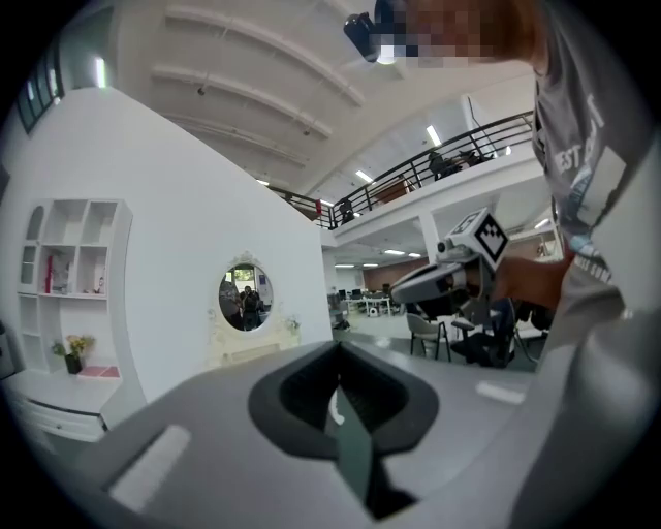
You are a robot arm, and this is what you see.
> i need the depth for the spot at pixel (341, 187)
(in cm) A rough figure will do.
It's 676 cm away.
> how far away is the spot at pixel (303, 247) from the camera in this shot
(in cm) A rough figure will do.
Maybe 179 cm.
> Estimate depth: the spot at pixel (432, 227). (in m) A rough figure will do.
The camera is 2.57 m from the spot at pixel (432, 227).
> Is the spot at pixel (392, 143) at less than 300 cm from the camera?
nope
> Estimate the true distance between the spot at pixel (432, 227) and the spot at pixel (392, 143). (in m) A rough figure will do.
About 4.04 m.
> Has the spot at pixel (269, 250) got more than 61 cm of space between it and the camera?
yep
